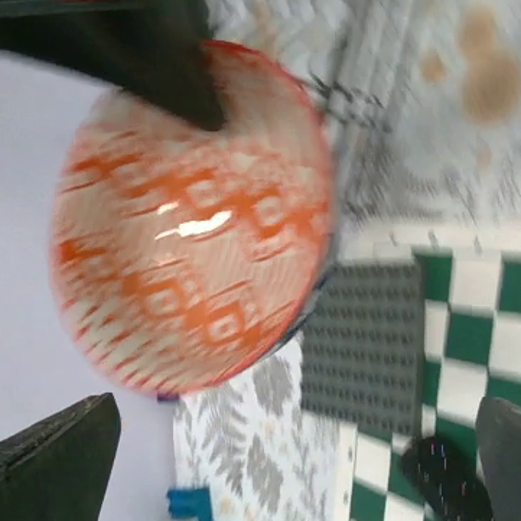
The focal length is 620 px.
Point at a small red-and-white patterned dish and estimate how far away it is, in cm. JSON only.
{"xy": [194, 208], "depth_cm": 24.2}
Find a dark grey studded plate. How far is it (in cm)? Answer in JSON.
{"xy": [364, 331], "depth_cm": 47.3}
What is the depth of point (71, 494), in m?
0.120
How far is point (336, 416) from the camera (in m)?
0.500
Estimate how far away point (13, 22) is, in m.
0.179
